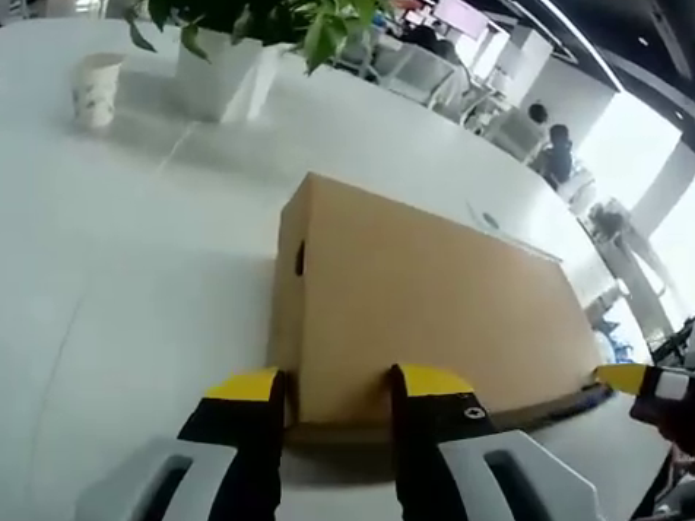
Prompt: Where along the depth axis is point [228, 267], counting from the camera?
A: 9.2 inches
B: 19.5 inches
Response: A

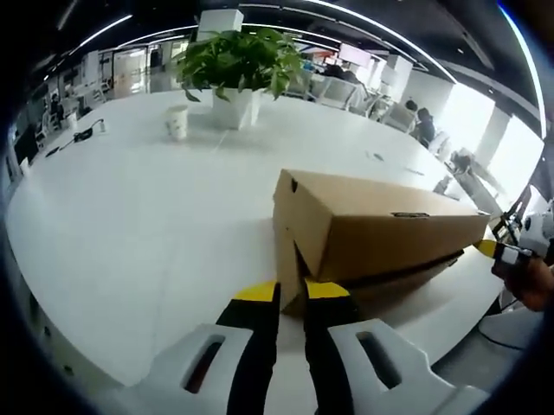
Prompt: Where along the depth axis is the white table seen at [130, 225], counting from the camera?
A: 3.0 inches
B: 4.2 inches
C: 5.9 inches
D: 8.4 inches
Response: D

